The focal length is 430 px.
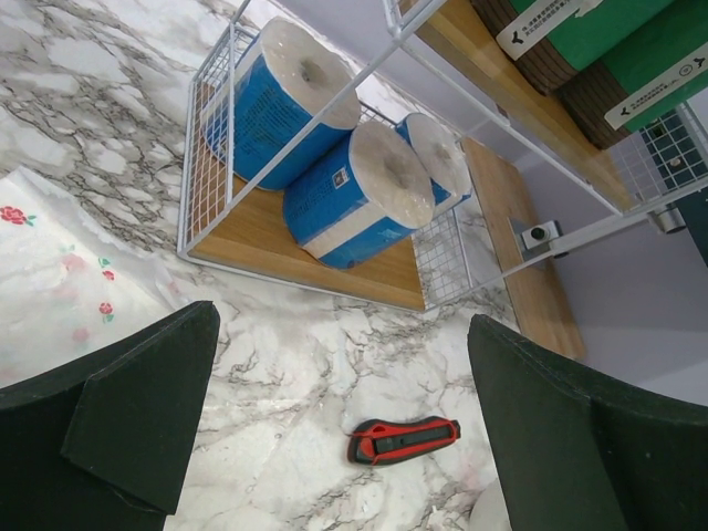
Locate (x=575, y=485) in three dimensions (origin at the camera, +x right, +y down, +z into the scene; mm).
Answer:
(39, 38, 76)

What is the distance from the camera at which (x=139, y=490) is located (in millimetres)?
96

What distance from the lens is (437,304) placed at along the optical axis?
0.528 m

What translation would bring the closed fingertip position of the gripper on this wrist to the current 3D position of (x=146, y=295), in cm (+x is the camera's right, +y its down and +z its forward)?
(-9.5, -0.7, 6.0)

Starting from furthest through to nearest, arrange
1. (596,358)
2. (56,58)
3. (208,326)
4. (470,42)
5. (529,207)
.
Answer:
(529,207), (596,358), (56,58), (470,42), (208,326)

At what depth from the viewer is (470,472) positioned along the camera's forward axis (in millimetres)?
486

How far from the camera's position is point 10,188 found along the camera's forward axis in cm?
18.5

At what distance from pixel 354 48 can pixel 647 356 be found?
28.88 inches

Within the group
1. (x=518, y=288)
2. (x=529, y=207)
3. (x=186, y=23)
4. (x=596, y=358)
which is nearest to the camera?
(x=186, y=23)

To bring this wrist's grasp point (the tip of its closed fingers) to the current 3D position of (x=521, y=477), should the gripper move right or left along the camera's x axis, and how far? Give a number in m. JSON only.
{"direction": "right", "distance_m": 0.045}

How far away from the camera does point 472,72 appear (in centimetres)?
23.0

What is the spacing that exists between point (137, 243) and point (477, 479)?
0.430 meters

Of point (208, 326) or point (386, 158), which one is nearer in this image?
point (208, 326)

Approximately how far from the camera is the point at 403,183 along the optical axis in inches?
15.55

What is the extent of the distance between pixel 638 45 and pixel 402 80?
49.5 centimetres

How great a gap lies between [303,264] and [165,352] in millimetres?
309

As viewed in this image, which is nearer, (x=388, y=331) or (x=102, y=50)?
(x=102, y=50)

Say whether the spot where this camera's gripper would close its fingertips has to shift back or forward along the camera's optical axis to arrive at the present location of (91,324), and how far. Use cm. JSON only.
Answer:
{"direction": "forward", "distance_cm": 3.8}

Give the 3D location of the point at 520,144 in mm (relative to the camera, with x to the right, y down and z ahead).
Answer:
(364, -282, 960)

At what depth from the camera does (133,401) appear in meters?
0.094

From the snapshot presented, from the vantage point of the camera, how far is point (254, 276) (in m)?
0.385

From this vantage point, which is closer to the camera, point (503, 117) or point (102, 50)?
point (503, 117)

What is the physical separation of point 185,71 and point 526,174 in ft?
2.634

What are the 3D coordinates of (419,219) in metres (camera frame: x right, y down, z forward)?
(0.057, -0.046, 0.392)

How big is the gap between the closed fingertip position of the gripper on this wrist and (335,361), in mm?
275

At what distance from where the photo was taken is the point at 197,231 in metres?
0.345

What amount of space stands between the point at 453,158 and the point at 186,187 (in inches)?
11.51
